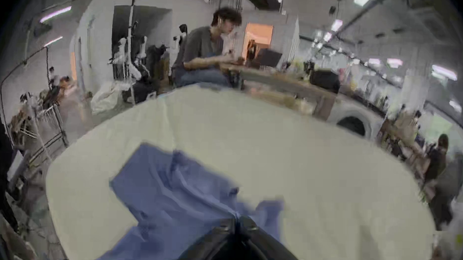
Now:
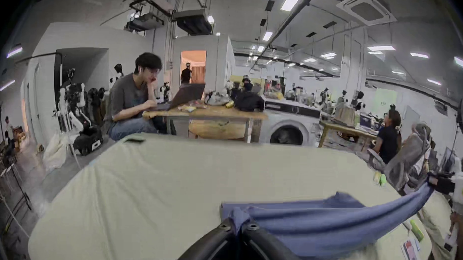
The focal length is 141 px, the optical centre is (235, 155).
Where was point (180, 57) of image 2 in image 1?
[245, 29]
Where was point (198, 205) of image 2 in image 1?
[292, 154]
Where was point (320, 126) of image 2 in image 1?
[382, 128]
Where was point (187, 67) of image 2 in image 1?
[251, 41]
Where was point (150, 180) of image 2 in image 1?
[236, 120]
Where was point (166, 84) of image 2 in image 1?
[231, 51]
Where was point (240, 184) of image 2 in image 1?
[326, 150]
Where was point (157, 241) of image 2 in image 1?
[252, 179]
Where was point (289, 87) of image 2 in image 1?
hidden
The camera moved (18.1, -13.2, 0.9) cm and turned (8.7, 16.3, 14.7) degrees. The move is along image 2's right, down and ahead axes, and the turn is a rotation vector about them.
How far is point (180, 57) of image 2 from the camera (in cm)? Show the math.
Match in image 1: (245, 29)
Lens distortion: too large to triangulate
Estimated depth ≈ 471.3 cm
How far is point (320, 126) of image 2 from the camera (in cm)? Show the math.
Match in image 1: (382, 128)
Lens distortion: too large to triangulate
Estimated depth ≈ 131.9 cm
